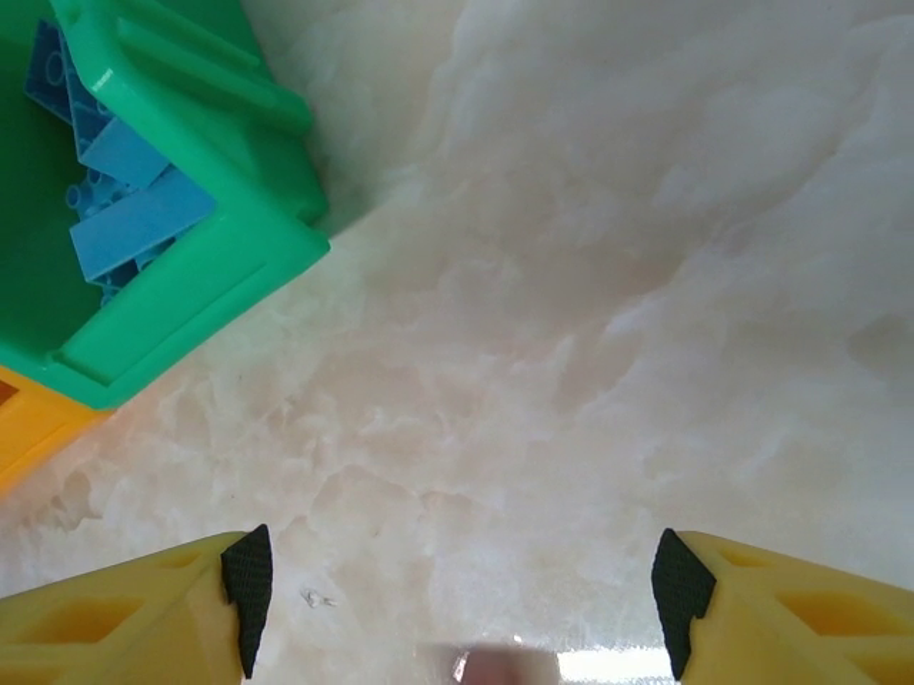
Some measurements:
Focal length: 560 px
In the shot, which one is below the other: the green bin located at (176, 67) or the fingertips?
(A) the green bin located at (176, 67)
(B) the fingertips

B

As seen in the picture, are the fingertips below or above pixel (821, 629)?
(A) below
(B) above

B

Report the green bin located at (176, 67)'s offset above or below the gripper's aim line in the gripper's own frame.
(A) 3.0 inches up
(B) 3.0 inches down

A

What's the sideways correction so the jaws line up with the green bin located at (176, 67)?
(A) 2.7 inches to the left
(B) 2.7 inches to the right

A

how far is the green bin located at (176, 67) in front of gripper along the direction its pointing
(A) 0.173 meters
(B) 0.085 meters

B

